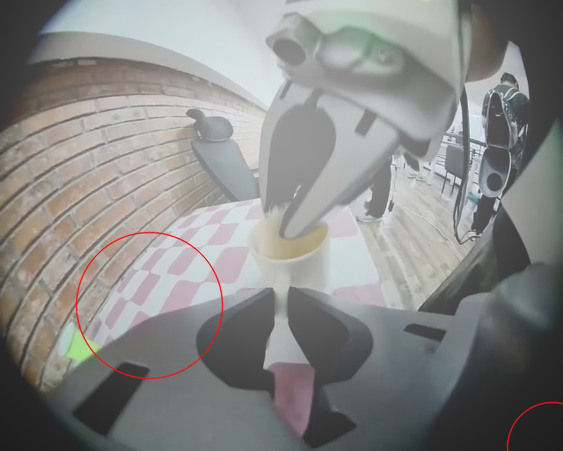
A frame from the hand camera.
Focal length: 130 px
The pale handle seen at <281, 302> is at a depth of 10.0 cm.
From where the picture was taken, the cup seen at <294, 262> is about 11.0 cm away.
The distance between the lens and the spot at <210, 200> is 68.7 cm.
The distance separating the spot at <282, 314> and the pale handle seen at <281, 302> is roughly 1.1 cm.
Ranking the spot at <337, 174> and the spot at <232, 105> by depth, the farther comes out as the spot at <232, 105>.
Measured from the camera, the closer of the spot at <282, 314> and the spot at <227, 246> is the spot at <282, 314>.
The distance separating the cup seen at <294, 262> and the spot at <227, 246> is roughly 21.5 cm.
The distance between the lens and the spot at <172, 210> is 45.4 cm.
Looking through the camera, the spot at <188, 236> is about 35.0 cm away.
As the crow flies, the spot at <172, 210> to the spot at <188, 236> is 21.7 cm.
